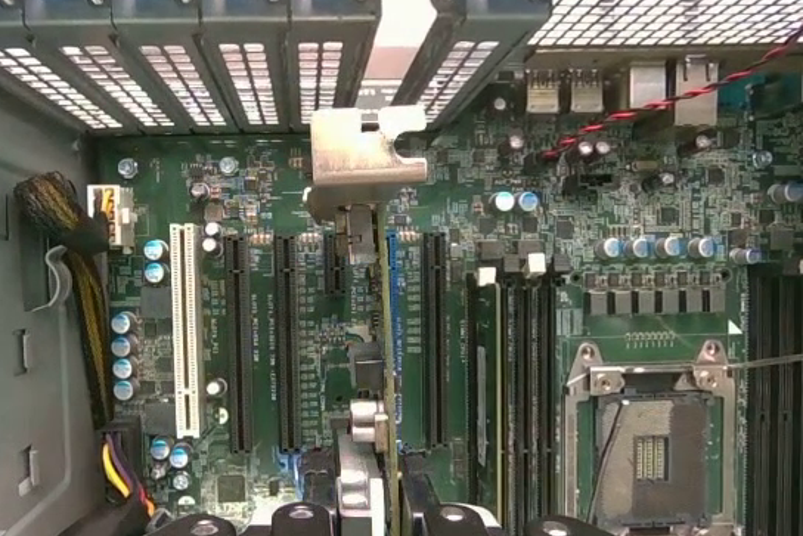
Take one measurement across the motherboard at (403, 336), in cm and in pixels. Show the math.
Physical span ~ 27.9 cm
Edge pixels: (113, 353), (771, 316)
Span in pixels = sqrt((771 - 113)**2 + (353 - 316)**2) = 659 px
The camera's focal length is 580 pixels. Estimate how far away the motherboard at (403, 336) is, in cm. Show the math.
Depth = focal length * physical span / span in pixels = 580 * 27.9 / 659 = 24.6 cm
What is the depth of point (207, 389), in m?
0.24
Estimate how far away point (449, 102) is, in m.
0.20
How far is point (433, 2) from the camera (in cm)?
13.6
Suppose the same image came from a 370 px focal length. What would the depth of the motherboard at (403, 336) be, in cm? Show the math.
Depth = focal length * physical span / span in pixels = 370 * 27.9 / 659 = 15.7 cm
